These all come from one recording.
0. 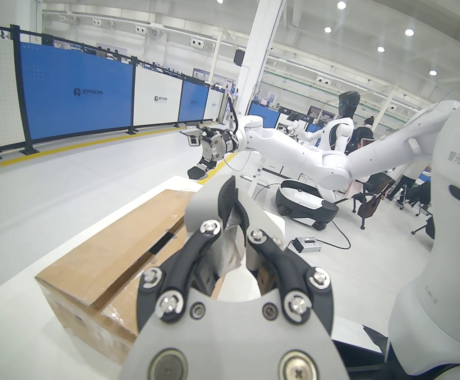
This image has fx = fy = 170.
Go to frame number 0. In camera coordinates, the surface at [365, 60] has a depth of 4.80 m.
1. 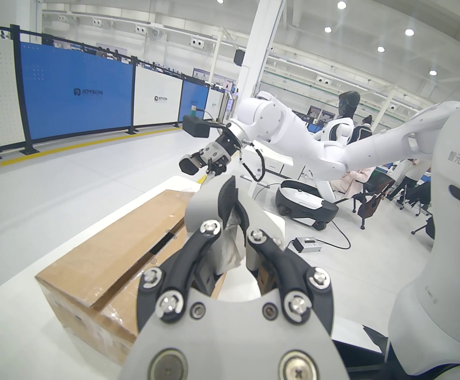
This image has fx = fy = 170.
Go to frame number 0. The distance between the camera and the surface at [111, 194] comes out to 1.49 m.
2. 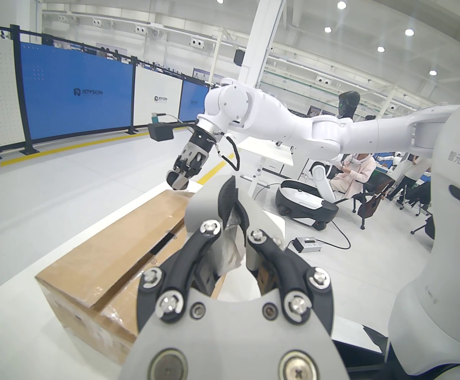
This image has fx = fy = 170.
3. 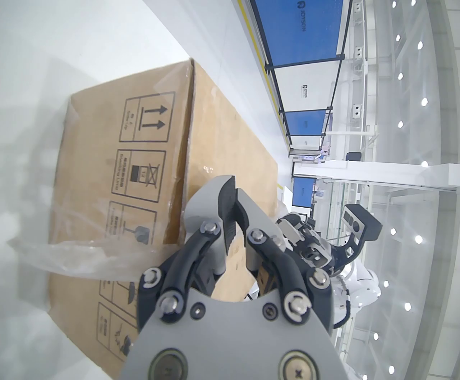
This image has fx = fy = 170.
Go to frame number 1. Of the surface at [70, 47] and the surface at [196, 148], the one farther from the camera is the surface at [196, 148].
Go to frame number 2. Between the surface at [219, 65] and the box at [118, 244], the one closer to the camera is the box at [118, 244].
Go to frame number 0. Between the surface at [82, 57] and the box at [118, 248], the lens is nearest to the box at [118, 248].
